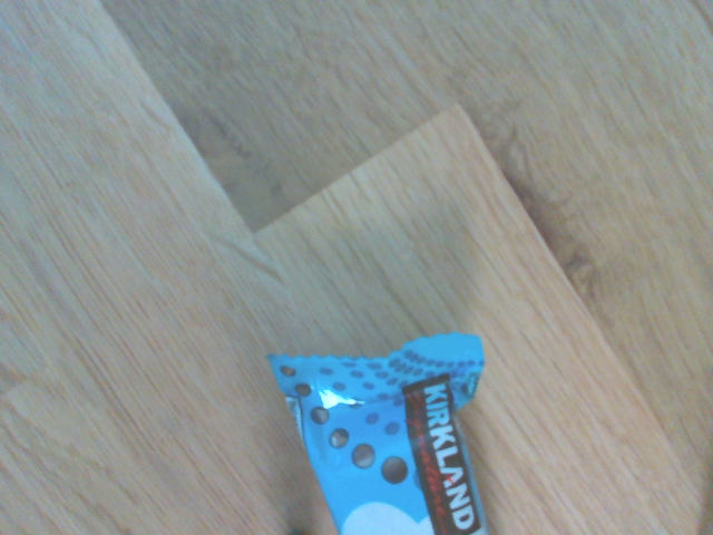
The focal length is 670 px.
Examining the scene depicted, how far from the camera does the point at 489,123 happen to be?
0.460ft

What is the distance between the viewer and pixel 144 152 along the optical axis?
0.141 m

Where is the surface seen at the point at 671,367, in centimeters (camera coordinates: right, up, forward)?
(6.6, -2.2, 14.4)

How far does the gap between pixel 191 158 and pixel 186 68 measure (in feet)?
0.060

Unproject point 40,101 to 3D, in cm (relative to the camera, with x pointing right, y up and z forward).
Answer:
(-6.5, 3.3, 14.0)

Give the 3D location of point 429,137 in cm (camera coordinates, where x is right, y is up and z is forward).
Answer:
(1.5, 2.6, 14.1)

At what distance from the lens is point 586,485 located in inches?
5.77

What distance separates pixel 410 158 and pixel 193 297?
2.13 inches

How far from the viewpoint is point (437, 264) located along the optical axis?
0.468 feet

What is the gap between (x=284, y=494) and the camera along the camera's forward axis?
0.146m

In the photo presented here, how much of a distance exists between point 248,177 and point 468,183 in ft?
0.150

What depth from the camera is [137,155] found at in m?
0.141

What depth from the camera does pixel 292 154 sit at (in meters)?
0.141

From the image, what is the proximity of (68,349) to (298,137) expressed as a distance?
0.066m

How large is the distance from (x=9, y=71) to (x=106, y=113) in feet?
0.070

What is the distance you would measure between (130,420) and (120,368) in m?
0.011

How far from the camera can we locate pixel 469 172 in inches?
5.55

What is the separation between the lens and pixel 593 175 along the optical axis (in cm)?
14.1
